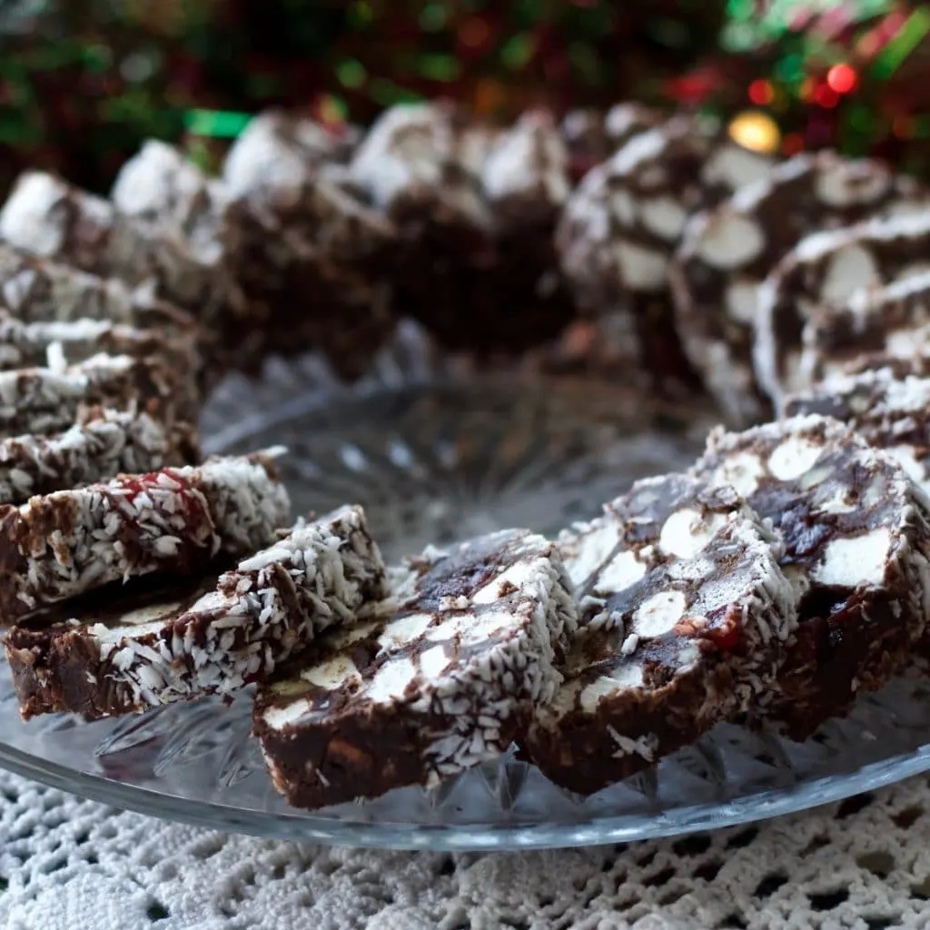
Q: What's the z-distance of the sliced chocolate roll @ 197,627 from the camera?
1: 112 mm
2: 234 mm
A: 2
